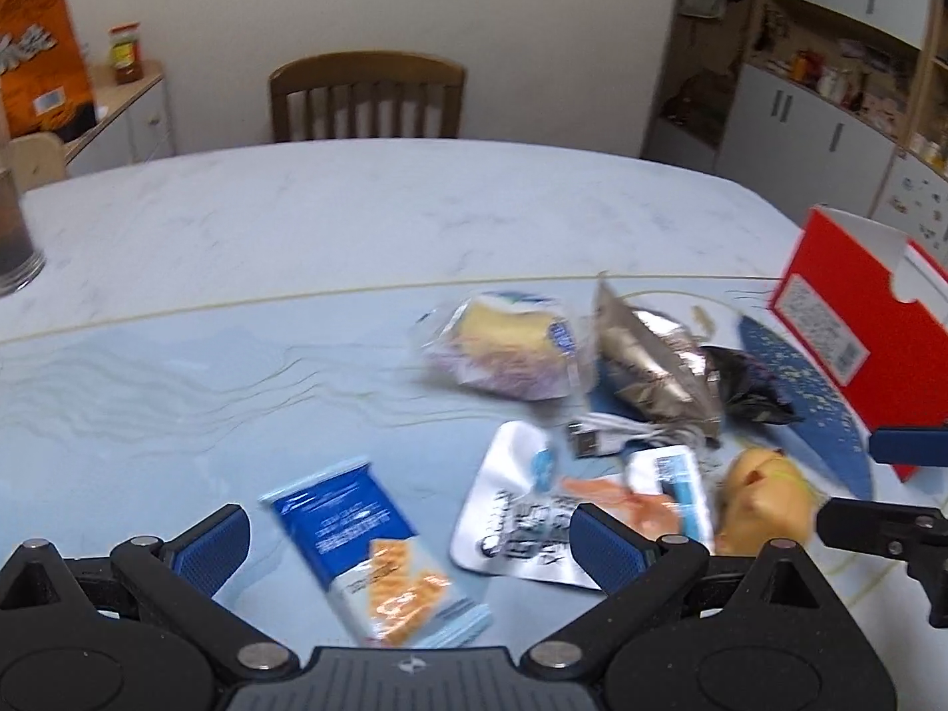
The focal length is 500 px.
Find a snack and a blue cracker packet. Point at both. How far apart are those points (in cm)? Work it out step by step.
Snack: at (509, 344), depth ≈ 23.3 cm
Blue cracker packet: at (391, 593), depth ≈ 16.6 cm
Difference in the image plane ≈ 10.8 cm
Depth difference = 23.3 − 16.6 = 6.7 cm
Total distance = √(difference in the image plane² + depth difference²) = √(10.8² + 6.7²) = 12.7 cm
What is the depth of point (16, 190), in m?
0.279
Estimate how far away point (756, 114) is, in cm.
172.7
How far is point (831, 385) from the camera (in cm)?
29.0
